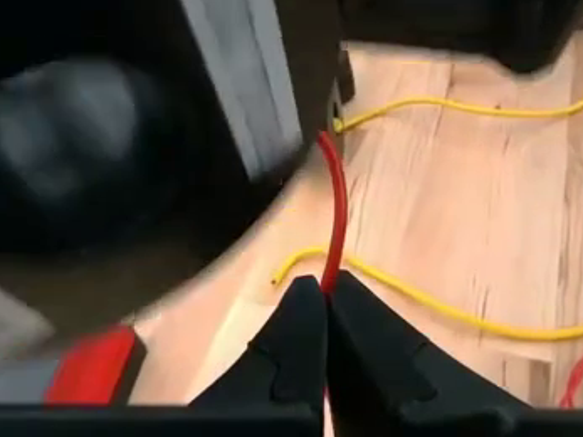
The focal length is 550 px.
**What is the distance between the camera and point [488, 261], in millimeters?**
Roughly 315 mm from the viewpoint.

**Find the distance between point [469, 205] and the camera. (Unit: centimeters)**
Maybe 34.8 cm.

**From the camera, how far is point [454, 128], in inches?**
Estimated at 15.8 in.

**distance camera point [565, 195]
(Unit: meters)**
Approximately 0.336 m.

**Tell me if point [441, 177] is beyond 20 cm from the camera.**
Yes.

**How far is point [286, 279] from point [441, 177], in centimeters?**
About 12.7 cm.

